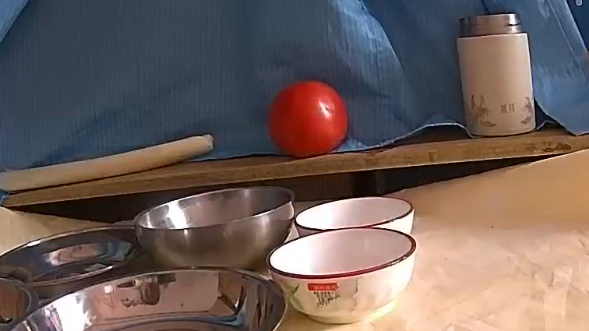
**Question:** quick one: does the red tomato near 308,119 move right or left to get to the white tumbler near 494,52?
**Answer:** right

**Question:** As seen in the frame, should the white tumbler near 494,52 be carried up or down to reach the red tomato near 308,119?
**Answer:** down

**Question:** Would the red tomato near 308,119 be narrow enough for fingers opened to 4 inches?
**Answer:** yep

